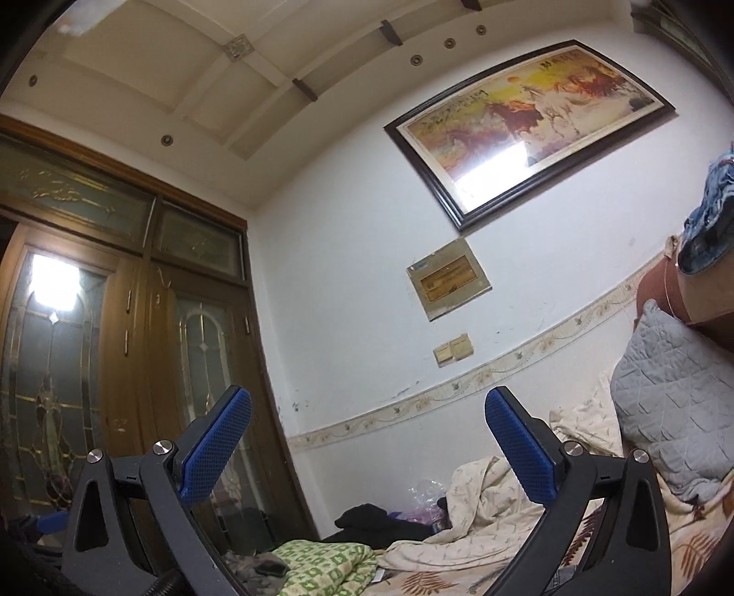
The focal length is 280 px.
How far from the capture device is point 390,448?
3.942 feet

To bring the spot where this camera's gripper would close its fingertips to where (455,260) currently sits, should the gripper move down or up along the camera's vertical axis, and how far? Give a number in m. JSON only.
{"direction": "up", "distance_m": 0.243}

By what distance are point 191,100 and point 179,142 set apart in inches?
13.36

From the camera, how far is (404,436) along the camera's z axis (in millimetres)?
1183

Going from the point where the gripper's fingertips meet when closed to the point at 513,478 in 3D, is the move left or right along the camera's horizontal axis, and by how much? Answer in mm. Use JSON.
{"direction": "right", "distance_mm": 462}

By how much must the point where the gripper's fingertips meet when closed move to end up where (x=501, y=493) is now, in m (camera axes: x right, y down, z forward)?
(0.421, 0.543, 0.520)

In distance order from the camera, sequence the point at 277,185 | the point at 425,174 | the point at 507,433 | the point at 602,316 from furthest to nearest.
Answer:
the point at 277,185 > the point at 425,174 > the point at 602,316 > the point at 507,433

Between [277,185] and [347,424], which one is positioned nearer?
[347,424]

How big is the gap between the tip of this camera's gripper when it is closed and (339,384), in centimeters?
135.5

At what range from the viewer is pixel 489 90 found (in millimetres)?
1262

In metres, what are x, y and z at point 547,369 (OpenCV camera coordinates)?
(0.726, 0.255, 0.928)

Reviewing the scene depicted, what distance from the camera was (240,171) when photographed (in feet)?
6.13

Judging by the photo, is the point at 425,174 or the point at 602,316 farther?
the point at 425,174

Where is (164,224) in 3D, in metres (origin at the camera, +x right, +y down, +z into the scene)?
(-1.265, -0.515, 1.400)

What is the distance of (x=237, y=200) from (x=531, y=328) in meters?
2.26

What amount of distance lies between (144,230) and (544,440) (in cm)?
185.3

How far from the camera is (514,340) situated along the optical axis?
103.1 centimetres

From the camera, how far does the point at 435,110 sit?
145.0cm

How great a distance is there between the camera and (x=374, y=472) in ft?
3.96

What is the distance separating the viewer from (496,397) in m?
0.10

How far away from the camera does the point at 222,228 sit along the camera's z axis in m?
1.88

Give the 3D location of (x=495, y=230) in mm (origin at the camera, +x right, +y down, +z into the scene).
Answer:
(598, -342, 1157)

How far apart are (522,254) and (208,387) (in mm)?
1614

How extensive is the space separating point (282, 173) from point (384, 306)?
145.6 cm

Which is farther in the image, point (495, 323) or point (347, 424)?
point (347, 424)

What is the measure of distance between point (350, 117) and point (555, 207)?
155.0cm

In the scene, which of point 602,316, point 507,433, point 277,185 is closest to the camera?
point 507,433
